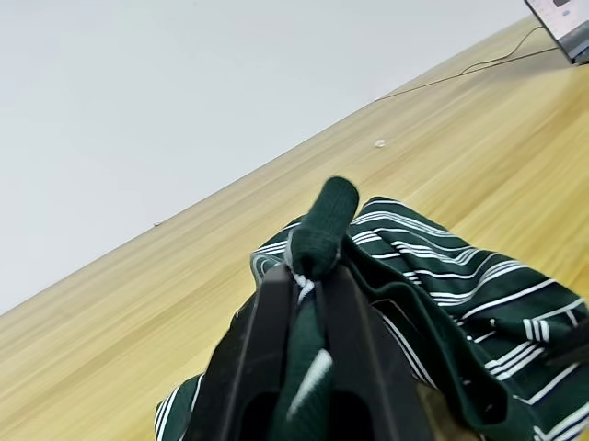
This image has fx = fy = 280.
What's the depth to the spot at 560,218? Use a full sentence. The spot at 560,218 appears at a camera distance of 218mm.
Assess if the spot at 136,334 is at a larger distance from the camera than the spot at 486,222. yes
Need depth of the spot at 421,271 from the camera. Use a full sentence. Measured from the camera, the spot at 421,271 is 185mm away.
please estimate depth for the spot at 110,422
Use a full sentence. From the viewpoint of this photo, the spot at 110,422 is 210mm away.
